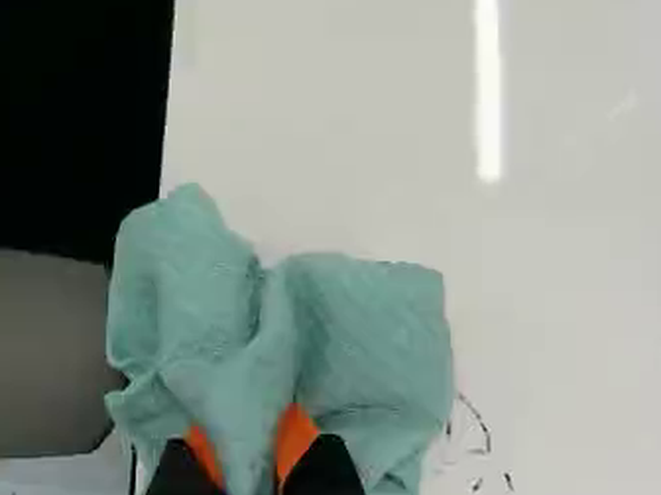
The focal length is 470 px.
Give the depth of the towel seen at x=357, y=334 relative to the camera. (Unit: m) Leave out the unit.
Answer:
0.166
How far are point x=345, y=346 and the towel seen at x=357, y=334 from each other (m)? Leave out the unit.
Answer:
0.006
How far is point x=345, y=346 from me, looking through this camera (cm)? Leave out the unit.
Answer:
16.5
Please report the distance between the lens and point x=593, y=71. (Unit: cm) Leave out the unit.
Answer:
29.5
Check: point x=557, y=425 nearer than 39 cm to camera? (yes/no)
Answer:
Yes
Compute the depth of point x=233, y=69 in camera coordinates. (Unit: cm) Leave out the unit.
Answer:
26.2
